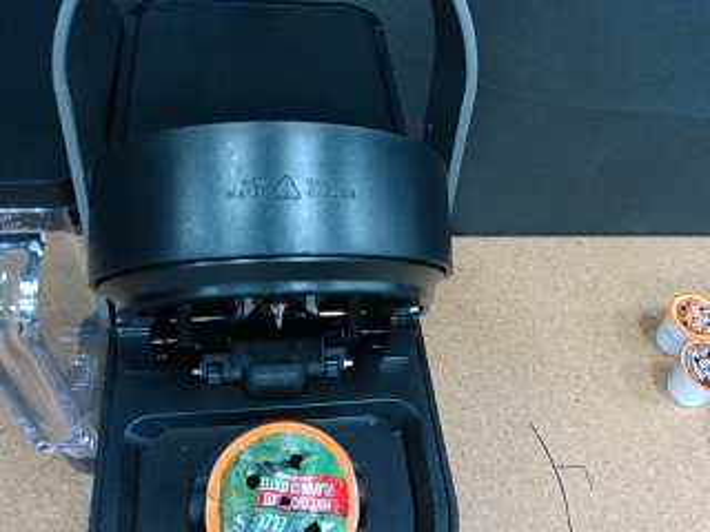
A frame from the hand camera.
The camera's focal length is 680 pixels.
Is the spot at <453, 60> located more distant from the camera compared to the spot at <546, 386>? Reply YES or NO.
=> NO
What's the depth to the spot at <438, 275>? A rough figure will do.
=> approx. 193mm
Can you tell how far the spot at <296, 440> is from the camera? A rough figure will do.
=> approx. 229mm
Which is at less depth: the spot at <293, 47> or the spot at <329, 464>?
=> the spot at <329, 464>
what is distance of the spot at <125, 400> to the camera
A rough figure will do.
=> approx. 237mm
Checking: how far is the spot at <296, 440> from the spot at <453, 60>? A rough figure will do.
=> approx. 134mm
